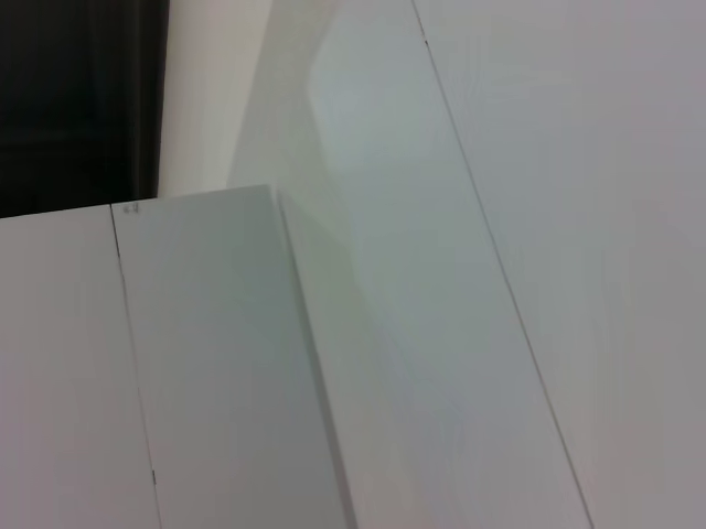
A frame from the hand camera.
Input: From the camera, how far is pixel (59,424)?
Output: 1.33 m
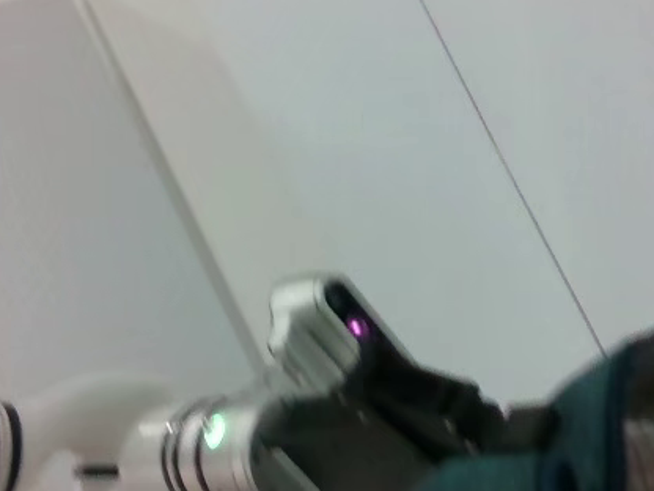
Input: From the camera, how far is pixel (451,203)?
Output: 0.83 m
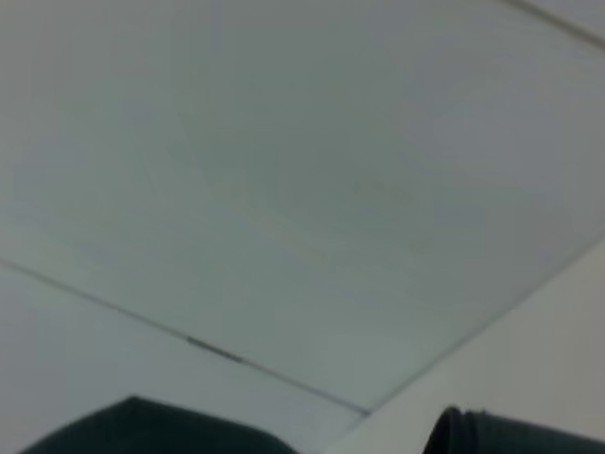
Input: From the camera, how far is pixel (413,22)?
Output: 0.43 m
